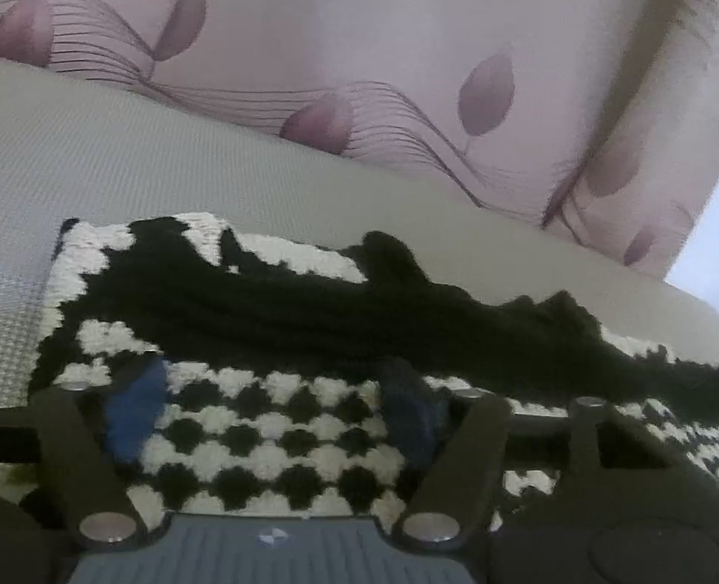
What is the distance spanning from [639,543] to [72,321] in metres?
0.149

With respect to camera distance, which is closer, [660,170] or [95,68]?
[95,68]

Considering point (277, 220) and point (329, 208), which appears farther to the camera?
point (329, 208)

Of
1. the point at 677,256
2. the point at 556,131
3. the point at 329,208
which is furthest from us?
the point at 677,256

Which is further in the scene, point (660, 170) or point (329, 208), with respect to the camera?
point (660, 170)

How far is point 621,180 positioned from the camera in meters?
0.535

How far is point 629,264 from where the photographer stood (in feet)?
2.128

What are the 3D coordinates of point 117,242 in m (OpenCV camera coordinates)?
(-0.081, -0.016, 0.174)

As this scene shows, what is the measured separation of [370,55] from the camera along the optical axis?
0.420m

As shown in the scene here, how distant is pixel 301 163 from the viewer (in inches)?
16.16

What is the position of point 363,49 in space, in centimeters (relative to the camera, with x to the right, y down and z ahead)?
(0.8, -19.2, 41.4)

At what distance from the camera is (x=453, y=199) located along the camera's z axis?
0.516m

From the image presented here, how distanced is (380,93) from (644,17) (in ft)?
0.980

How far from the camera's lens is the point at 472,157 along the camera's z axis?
51.5cm

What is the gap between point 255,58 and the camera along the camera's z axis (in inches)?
15.27

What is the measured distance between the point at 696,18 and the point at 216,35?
0.452m

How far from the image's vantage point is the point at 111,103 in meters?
0.346

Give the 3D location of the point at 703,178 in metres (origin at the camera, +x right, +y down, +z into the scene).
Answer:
(0.449, -0.127, 0.597)

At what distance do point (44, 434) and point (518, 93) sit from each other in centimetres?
50.0

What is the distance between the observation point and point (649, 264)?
0.665 m

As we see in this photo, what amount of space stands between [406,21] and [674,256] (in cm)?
50.7

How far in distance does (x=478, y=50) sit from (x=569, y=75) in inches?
4.18

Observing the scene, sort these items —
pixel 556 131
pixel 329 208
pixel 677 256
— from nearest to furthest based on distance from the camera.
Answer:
pixel 329 208 < pixel 556 131 < pixel 677 256
